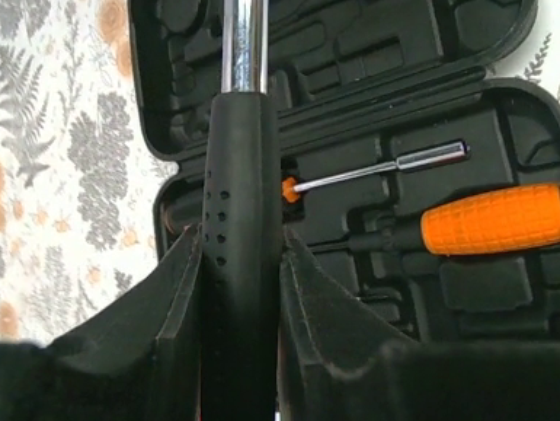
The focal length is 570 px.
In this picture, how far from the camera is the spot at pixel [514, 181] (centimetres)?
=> 25.7 cm
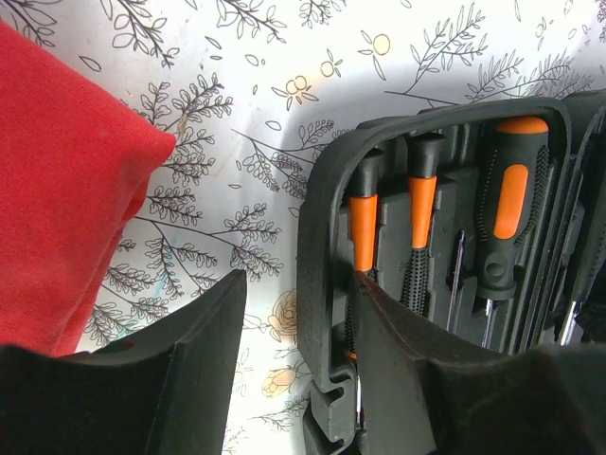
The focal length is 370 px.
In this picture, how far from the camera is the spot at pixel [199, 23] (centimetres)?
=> 11.5 cm
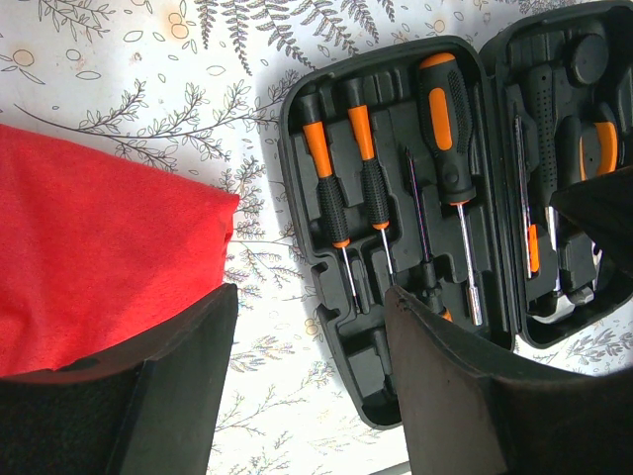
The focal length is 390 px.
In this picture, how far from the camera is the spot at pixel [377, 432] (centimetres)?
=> 32.1 cm
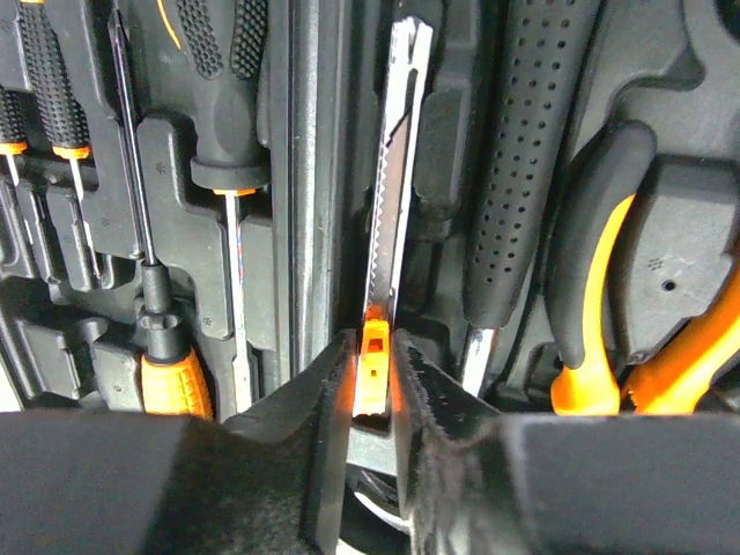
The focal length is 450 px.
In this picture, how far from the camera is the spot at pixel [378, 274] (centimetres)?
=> 13.8 cm
